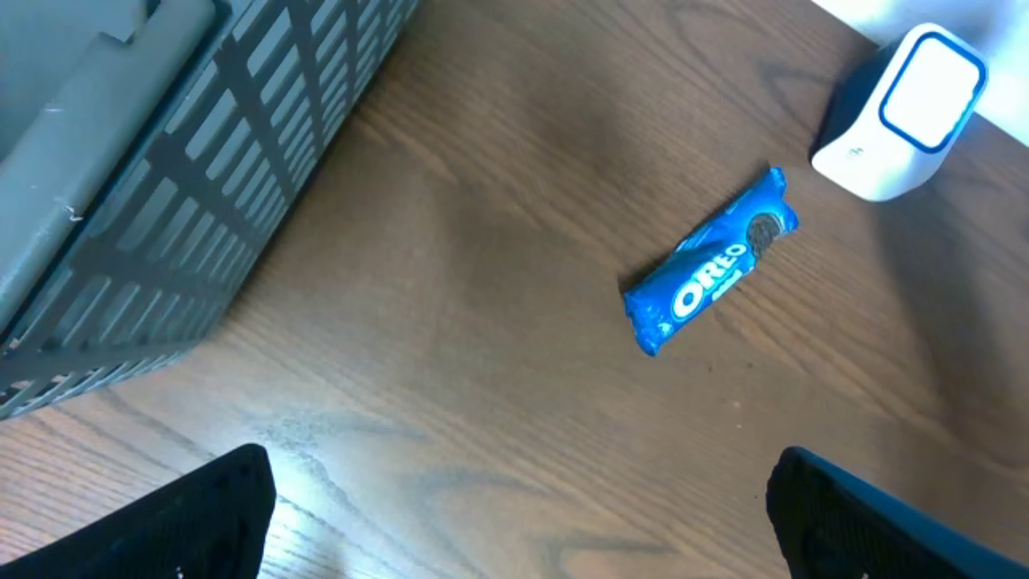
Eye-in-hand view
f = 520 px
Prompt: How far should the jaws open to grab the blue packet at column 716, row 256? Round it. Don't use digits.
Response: Two inches.

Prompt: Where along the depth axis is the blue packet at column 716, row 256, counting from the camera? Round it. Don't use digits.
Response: Sixteen inches.

